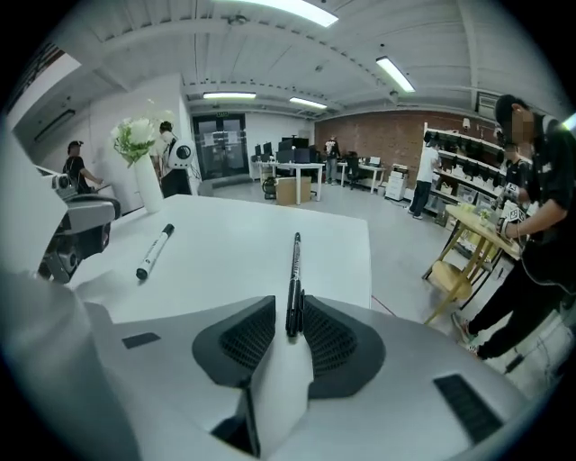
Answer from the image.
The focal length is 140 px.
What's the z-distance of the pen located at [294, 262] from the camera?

14.4 cm

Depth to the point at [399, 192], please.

277.9 cm

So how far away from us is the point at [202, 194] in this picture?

290.6 cm

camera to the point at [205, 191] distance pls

295.2 cm

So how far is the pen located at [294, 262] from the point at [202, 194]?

359.3 cm

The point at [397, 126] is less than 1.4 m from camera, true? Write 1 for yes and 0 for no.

0

